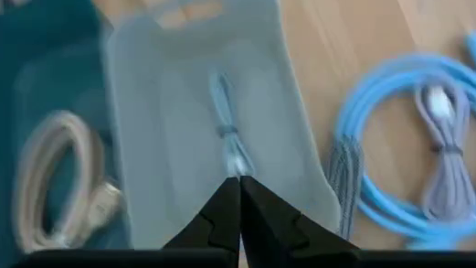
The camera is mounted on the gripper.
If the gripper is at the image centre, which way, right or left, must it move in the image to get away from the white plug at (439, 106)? Left.
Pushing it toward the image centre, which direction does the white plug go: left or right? Left.
